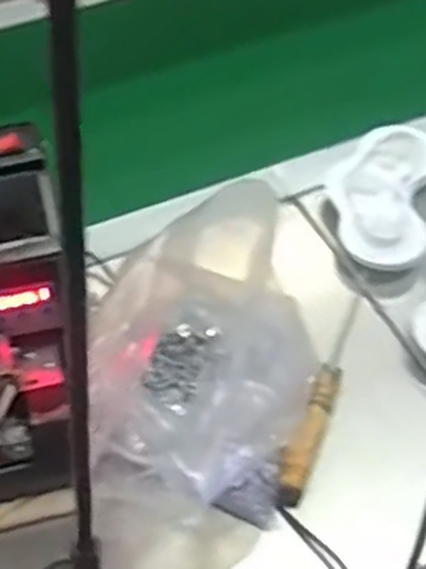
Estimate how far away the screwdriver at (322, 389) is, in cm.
55.2
